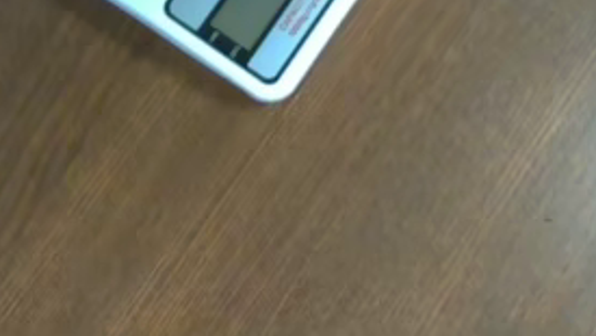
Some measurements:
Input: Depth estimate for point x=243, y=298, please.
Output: approx. 11.8 inches
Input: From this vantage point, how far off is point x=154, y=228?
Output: approx. 12.0 inches
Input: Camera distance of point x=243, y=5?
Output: approx. 11.9 inches
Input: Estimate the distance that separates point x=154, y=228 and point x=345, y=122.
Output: approx. 3.7 inches
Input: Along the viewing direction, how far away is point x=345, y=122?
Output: approx. 12.3 inches
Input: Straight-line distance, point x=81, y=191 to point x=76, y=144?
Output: approx. 0.8 inches
